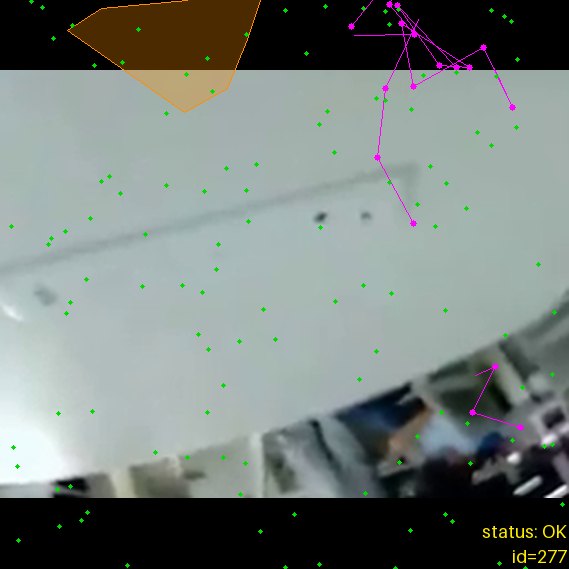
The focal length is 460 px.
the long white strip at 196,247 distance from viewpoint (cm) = 28.8
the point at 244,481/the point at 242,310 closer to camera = point at 242,310
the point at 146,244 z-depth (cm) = 27.1
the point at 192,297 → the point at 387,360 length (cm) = 38.5
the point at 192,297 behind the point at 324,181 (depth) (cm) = 6.7
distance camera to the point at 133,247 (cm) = 27.0
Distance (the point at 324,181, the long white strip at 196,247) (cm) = 9.1
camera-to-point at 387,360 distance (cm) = 64.3
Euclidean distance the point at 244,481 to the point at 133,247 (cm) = 316.1
